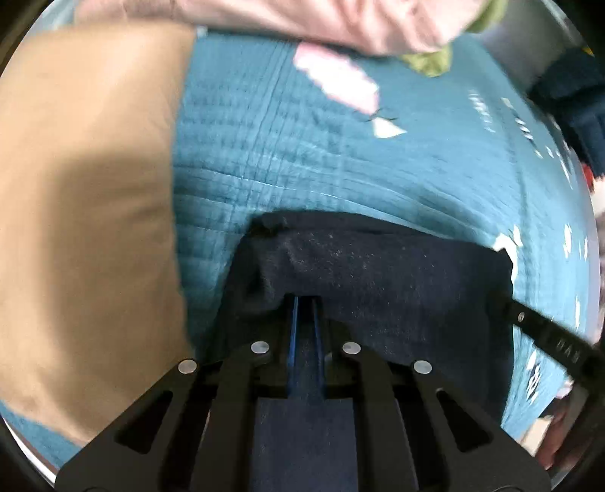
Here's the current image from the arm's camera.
- How far is the surface at x=307, y=122 from me, looking through this camera? In cm, please. Roughly is fine. Number only.
= 17
- How far is the surface at x=432, y=182 from me, looking through this camera? In cm, please. Roughly is fine. Number only.
= 19
- How far is the surface at x=197, y=265 from me, looking through this camera? In cm, please. Roughly is fine. Number only.
= 14
- How far is the surface at x=289, y=159 from me, looking through this camera? In cm, please. Roughly is fine. Number only.
= 16
- How far is the surface at x=371, y=248 from me, looking through this camera? In cm, please. Roughly is fine. Number only.
= 15
